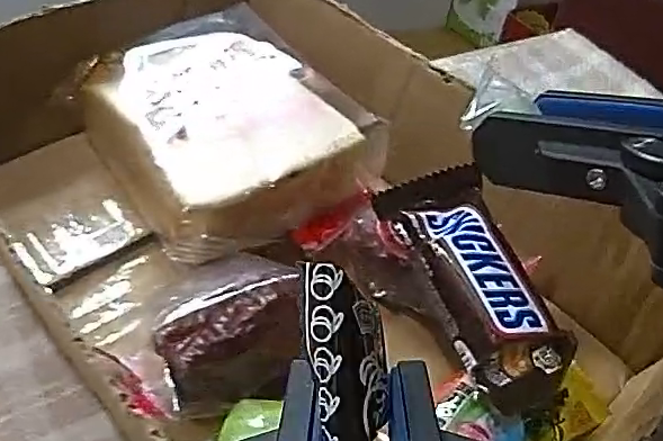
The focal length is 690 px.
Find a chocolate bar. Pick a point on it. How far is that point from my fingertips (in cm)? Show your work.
Where the fingertips would meet: at (358, 384), depth ≈ 13.1 cm
Chocolate bar: at (505, 336), depth ≈ 19.1 cm
Forward = object depth − fingertip depth = 19.1 − 13.1 = 6.0 cm
Right of the fingertips ≈ 4.2 cm
Down from the fingertips ≈ 0.3 cm
Straight-line distance = √(forward² + right² + down²) = √(6.0² + 4.2² + 0.3²) = 7.3 cm
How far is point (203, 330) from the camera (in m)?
0.19
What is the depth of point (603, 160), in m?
0.14
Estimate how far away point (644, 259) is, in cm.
22.7
